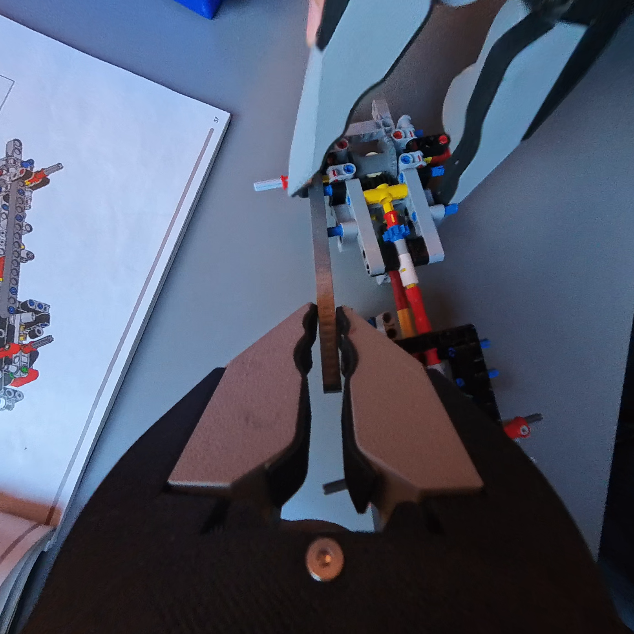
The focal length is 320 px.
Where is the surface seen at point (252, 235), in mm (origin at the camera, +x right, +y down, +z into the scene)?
(-40, -50, 205)

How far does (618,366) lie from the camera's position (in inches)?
8.50

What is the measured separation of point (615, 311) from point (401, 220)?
18.3cm

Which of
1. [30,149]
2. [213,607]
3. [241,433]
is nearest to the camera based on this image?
[213,607]

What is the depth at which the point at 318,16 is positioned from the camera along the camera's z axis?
0.395 ft

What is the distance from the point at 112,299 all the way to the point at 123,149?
0.091 metres

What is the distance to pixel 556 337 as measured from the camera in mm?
215

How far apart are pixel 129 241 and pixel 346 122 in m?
0.139

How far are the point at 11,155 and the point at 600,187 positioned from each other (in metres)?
0.386

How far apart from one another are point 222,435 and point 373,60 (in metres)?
0.140

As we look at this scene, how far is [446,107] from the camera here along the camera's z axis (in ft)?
0.624

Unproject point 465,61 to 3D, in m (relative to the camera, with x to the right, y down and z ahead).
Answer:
(0.107, -0.180, 0.235)

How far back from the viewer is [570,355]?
214 mm

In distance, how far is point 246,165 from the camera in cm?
21.1

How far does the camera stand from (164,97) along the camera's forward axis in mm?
208

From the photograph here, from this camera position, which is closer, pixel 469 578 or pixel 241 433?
pixel 469 578

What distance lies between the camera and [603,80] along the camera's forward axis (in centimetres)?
24.5

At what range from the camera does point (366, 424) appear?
0.075 meters

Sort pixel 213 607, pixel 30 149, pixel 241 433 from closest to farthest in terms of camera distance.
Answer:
pixel 213 607
pixel 241 433
pixel 30 149

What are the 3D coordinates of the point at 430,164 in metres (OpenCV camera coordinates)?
(0.066, -0.086, 0.185)

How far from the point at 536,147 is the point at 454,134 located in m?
0.103

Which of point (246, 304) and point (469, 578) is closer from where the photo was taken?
point (469, 578)
